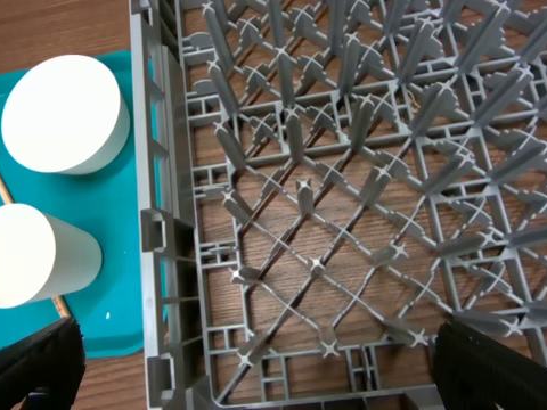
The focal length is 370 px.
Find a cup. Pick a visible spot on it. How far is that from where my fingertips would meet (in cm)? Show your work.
Where the fingertips would meet: pixel (256, 339), depth: about 9.5 cm
Cup: pixel (22, 256), depth: about 28.0 cm
Ahead = object depth - fingertip depth = 28.0 - 9.5 = 18.5 cm
Right of the fingertips: about -17.9 cm
Down from the fingertips: about 0.6 cm
Total distance = sqrt(ahead^2 + right^2 + down^2) = sqrt(18.5^2 + (-17.9)^2 + 0.6^2) = 25.7 cm
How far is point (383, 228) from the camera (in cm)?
32.4
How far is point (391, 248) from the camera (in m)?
0.28
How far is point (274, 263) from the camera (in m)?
0.33
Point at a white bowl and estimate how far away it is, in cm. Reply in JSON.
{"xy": [64, 113], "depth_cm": 34.8}
